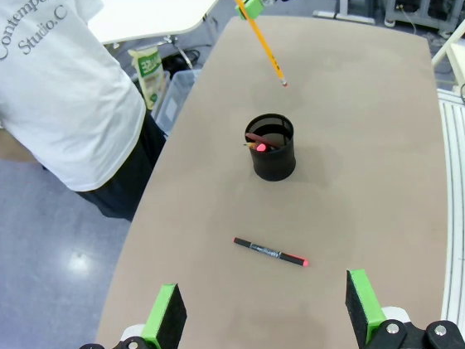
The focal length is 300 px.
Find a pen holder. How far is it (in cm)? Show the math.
Position in the image: (273, 163)
Edge pixels: (264, 114), (281, 179)
Size in pixels = √((281 - 264)² + (179 - 114)²) = 67 px
True size ≈ 12.4 cm
Distance = focal length · true size / size in pixels = 300 · 12.4 / 67 = 55.5 cm
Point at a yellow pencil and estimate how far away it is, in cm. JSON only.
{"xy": [243, 7], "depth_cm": 31.7}
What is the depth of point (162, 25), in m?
0.876
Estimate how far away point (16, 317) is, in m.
1.505
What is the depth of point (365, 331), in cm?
10.4
